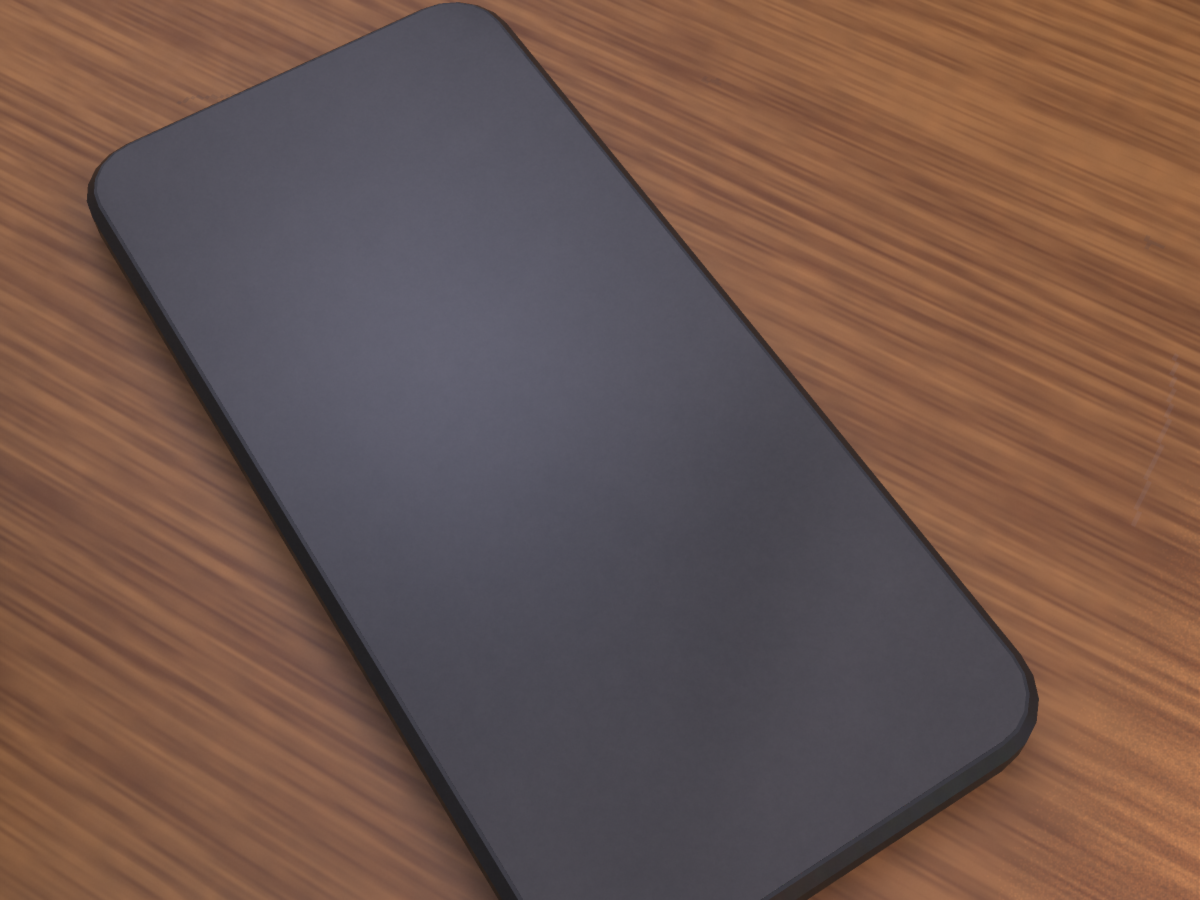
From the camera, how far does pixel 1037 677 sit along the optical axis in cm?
22.3

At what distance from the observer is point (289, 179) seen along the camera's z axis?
0.838 feet

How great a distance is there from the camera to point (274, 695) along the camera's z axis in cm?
22.3

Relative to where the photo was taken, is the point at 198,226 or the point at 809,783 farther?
the point at 198,226

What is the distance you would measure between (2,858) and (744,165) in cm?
15.0

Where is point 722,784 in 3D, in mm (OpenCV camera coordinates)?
(15, 42, 208)

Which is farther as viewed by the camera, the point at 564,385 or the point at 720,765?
the point at 564,385

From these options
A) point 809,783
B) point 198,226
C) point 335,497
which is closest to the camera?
point 809,783

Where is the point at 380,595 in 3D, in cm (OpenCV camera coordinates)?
(-2.9, 1.9, 22.1)

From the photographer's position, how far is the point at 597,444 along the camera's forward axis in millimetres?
232

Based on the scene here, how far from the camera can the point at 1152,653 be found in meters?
0.225

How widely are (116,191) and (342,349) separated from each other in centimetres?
4.7

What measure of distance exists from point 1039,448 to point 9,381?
152mm

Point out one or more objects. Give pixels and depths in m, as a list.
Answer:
- phone (555, 481): 0.229 m

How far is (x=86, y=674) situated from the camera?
0.736 ft

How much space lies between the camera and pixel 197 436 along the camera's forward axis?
243 mm

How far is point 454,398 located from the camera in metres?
0.236

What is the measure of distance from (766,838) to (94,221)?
0.138 meters
